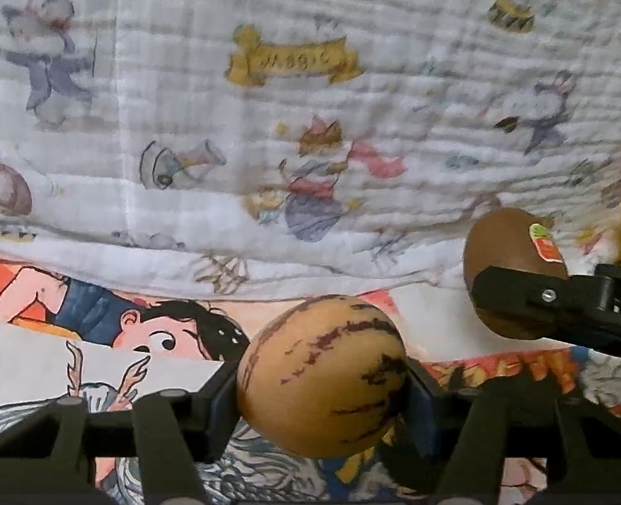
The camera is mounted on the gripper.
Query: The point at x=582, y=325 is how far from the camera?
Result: 14.6 cm
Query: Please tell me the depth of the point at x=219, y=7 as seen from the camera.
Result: 20.2 cm
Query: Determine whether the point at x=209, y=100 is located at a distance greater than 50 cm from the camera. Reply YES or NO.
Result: NO
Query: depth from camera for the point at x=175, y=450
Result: 7.9 cm
